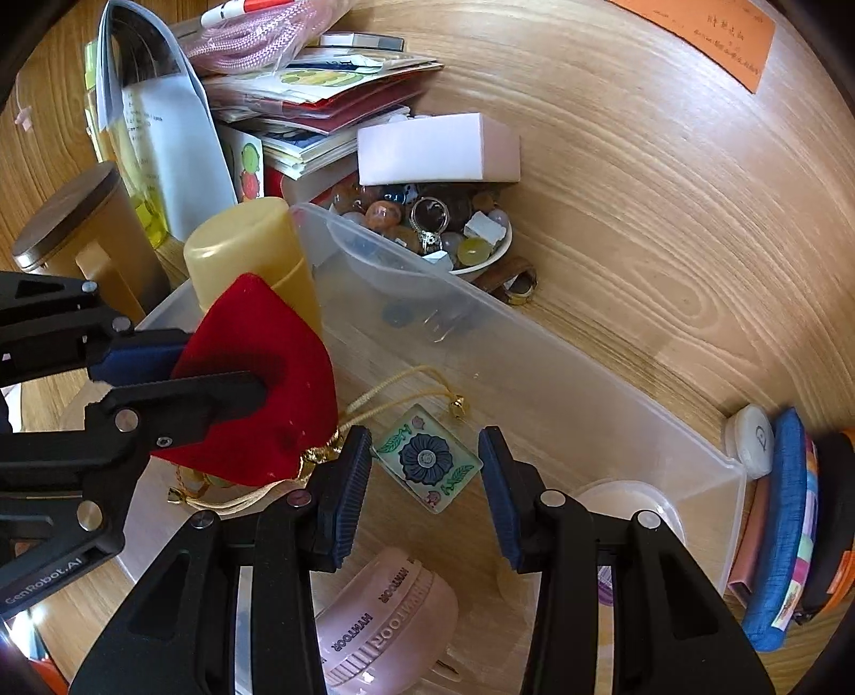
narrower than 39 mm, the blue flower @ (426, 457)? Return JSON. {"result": true}
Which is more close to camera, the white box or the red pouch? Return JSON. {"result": "red pouch"}
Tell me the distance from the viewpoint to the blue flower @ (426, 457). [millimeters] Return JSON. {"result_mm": 113}
